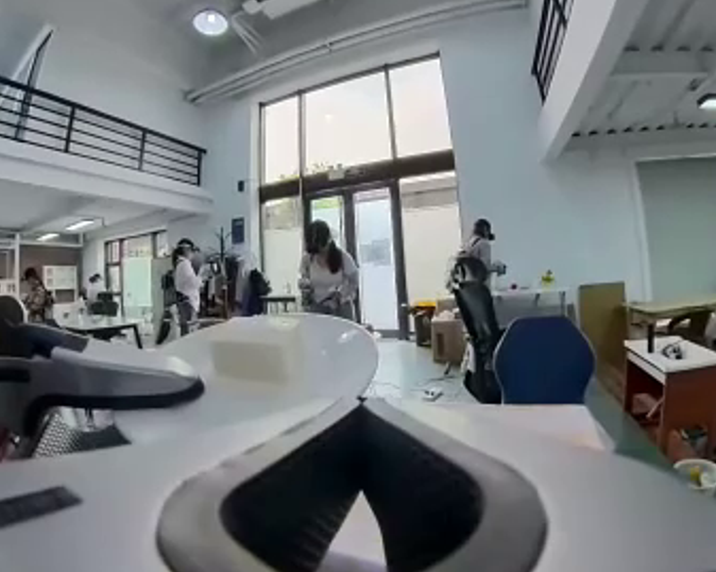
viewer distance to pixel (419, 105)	425.8 cm
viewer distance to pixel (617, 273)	319.5 cm
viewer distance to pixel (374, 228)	462.3 cm
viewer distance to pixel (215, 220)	517.2 cm
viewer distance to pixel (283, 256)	509.3 cm
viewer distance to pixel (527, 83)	338.6 cm
